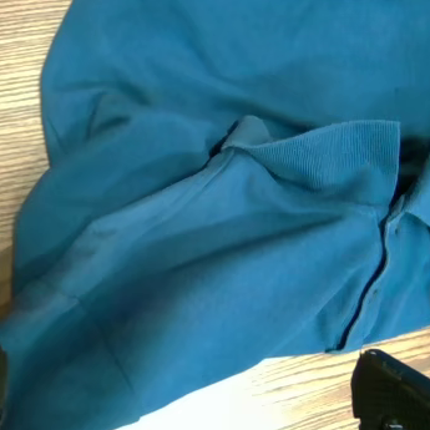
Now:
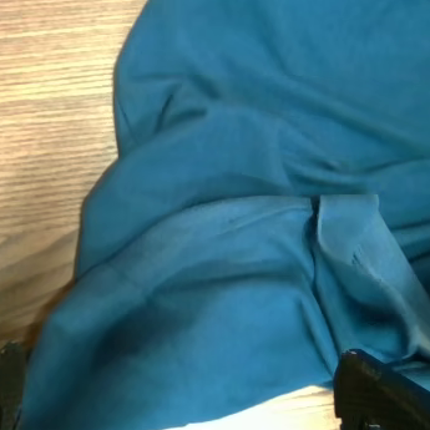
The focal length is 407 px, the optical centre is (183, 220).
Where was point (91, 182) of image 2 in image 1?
[24, 196]
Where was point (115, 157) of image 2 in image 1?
[46, 169]
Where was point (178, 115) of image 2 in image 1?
[104, 123]
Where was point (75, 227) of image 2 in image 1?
[10, 243]
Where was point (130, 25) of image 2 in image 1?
[52, 35]
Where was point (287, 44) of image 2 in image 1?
[214, 46]
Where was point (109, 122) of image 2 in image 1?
[38, 134]
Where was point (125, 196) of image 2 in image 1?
[58, 207]
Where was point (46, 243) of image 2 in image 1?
out of view
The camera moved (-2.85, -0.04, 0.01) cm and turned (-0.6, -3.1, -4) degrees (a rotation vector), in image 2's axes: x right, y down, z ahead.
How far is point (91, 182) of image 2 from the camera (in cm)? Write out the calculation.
Match in image 1: (24, 196)
Lens distortion: small
With the camera's turn undone = (24, 196) rotated by (0.6, 3.1, 4) degrees = (51, 182)
Parallax in x = 51 - 91 = -40 px
Pixels from centre = 51 - 183 = -132 px
Depth = (focal length * move right - pixels from centre * move ahead) / parallax = (407 * (-2.85) - (-132) * 0.01) / (-40) = (-1159.95 - (-1.32)) / (-40) = -1158.63 / (-40) = 29.0 cm
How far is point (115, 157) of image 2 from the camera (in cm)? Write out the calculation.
Match in image 1: (46, 169)
Lens distortion: small
With the camera's turn undone = (46, 169) rotated by (0.6, 3.1, 4) degrees = (74, 157)
Parallax in x = 74 - 115 = -41 px
Pixels from centre = 74 - 183 = -109 px
Depth = (focal length * move right - pixels from centre * move ahead) / parallax = (407 * (-2.85) - (-109) * 0.01) / (-41) = (-1159.95 - (-1.09)) / (-41) = -1158.86 / (-41) = 28.3 cm
